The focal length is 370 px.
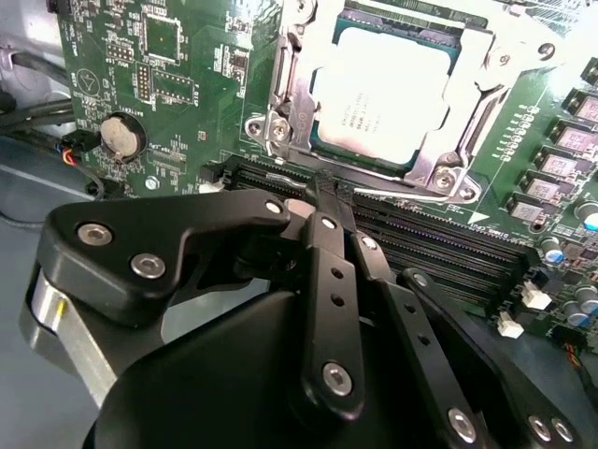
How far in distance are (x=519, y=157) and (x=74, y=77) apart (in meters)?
0.198

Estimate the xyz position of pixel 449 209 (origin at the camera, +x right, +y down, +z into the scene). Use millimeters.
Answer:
(65, -6, 159)

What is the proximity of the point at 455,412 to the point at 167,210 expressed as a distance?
0.241 feet

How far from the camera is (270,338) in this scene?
75 millimetres

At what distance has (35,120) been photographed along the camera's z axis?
20.3cm

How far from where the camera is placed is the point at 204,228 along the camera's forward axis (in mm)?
89

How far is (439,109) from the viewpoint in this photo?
13.2cm

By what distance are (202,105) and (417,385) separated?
141 millimetres

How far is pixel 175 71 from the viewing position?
15.9cm

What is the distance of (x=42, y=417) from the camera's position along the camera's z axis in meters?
0.118

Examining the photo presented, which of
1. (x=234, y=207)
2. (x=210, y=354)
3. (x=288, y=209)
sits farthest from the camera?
(x=288, y=209)

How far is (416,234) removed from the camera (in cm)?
16.8

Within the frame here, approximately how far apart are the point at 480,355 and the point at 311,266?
4.7 cm

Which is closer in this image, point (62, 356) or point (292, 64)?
point (62, 356)

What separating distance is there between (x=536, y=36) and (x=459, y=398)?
0.372 feet

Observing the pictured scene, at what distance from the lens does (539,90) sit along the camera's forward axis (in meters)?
0.126

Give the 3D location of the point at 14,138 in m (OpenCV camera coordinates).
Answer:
(-0.173, -0.051, 0.224)

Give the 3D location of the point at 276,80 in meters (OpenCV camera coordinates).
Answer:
(-0.008, -0.055, 0.144)

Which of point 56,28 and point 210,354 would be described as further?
point 56,28

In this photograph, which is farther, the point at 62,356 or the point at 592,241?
the point at 592,241

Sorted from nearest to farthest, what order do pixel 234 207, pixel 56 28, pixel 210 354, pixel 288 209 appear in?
1. pixel 210 354
2. pixel 234 207
3. pixel 288 209
4. pixel 56 28

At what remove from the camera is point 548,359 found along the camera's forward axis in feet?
0.570

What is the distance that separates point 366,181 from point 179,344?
0.114 meters
